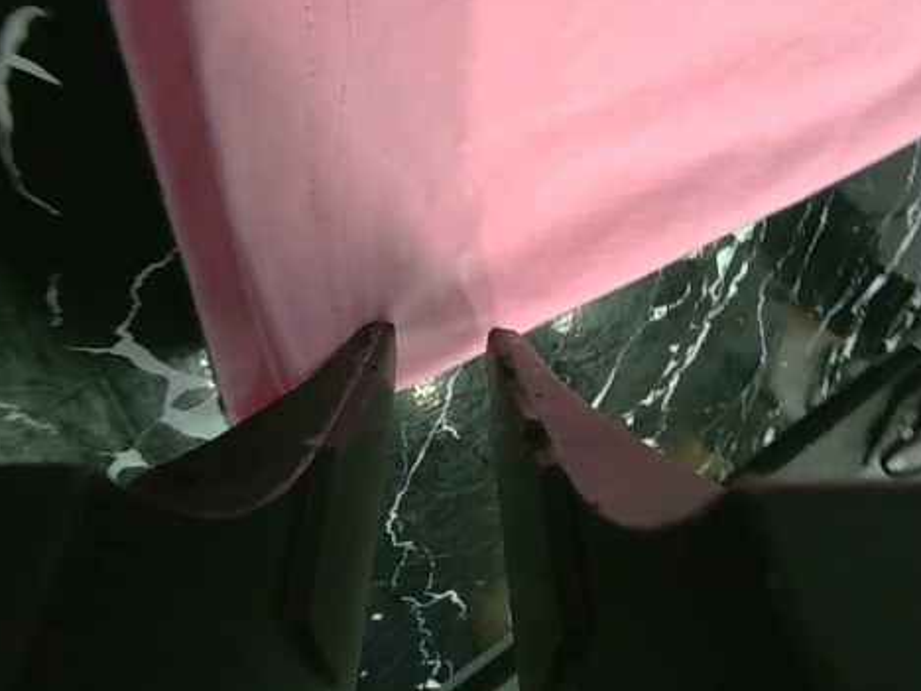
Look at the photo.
Q: Is 10 centimetres more than the distance from the fingertips to the pink cloth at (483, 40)?
A: yep
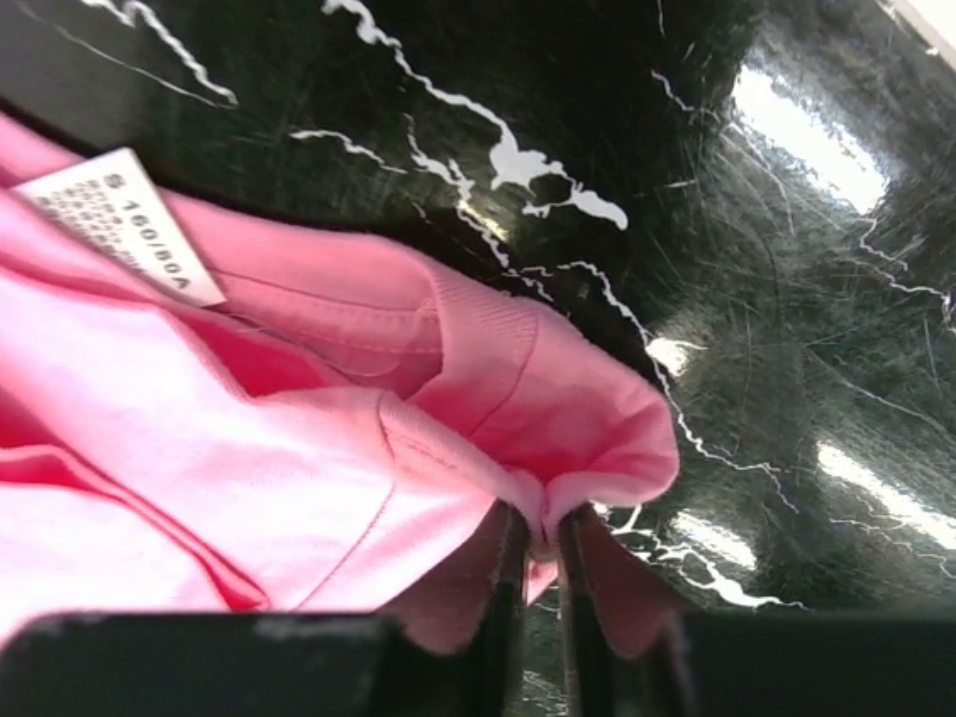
Q: Is 6 centimetres more than the distance from the fingertips to the size label?
A: nope
